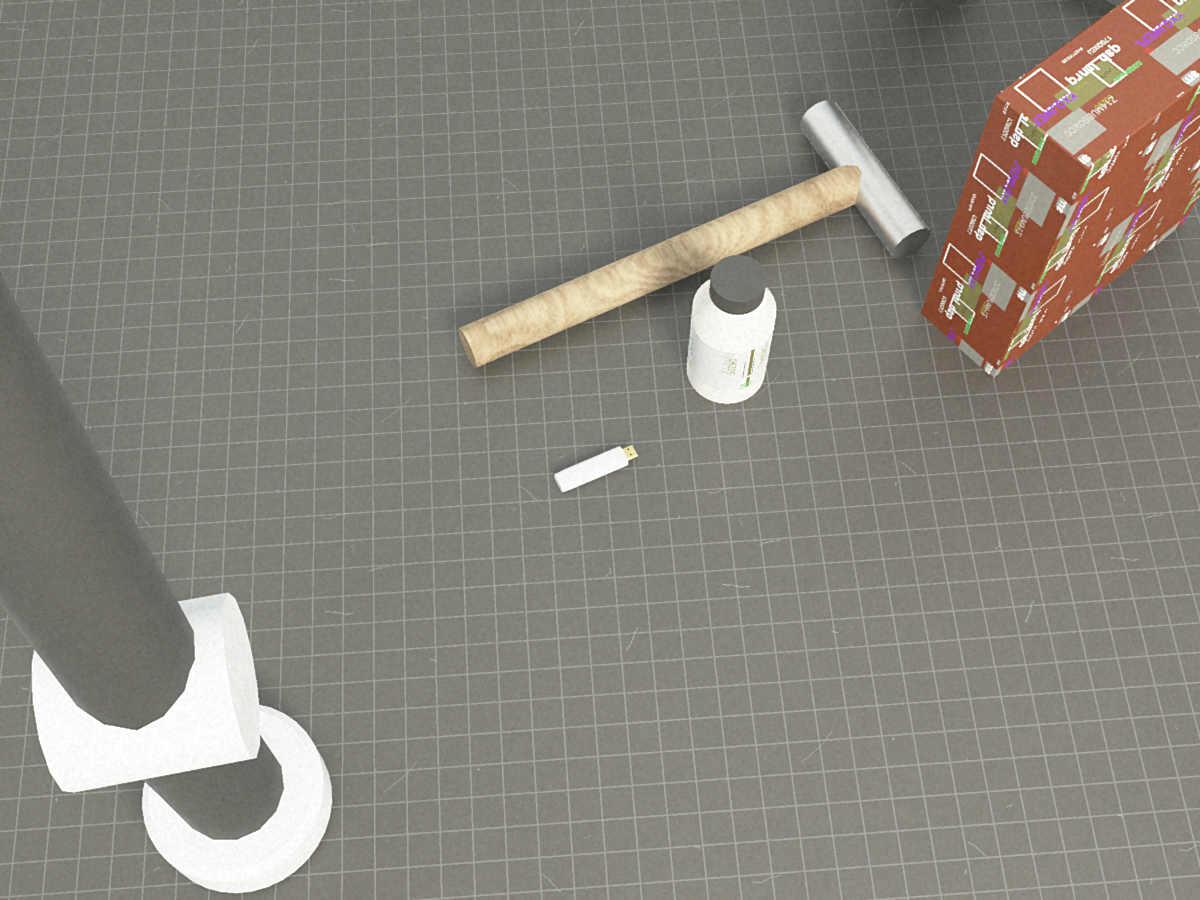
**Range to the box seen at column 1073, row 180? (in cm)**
Looks like 73.0 centimeters.

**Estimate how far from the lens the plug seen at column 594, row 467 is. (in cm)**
Roughly 85.8 centimeters.

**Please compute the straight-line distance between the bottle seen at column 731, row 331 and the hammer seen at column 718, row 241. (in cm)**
roughly 10.6 centimeters

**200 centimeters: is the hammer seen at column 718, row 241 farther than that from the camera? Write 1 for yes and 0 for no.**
0

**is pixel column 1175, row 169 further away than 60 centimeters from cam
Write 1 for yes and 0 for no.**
1

